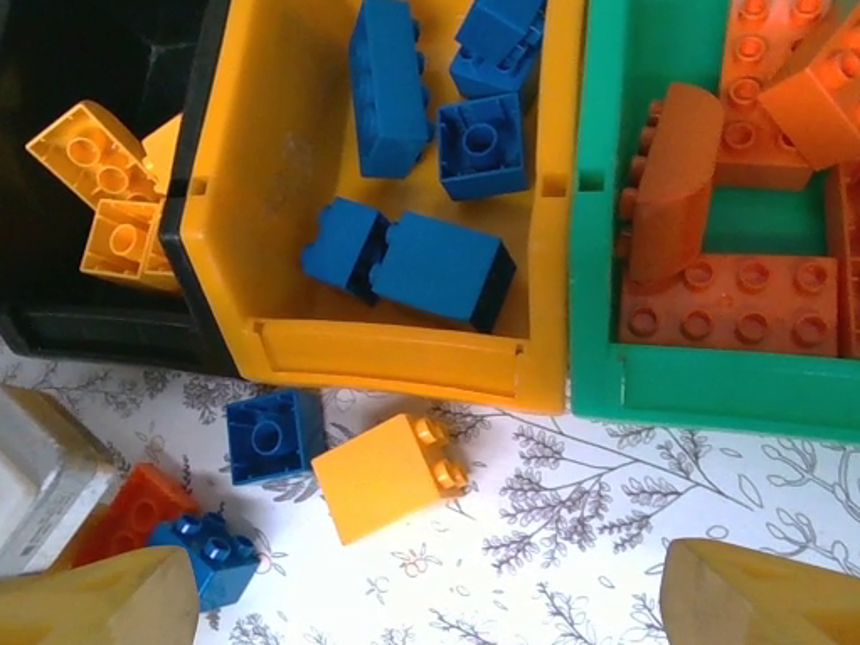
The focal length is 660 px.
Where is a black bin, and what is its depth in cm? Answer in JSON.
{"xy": [110, 7], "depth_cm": 31.0}
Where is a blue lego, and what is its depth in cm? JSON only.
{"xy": [394, 130], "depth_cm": 24.6}
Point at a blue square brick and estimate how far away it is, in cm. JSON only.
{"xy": [222, 558], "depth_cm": 24.2}
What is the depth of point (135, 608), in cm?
7.6
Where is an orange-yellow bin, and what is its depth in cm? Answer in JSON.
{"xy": [275, 155], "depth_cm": 23.8}
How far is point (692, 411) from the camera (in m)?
0.19
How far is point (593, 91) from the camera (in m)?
0.17
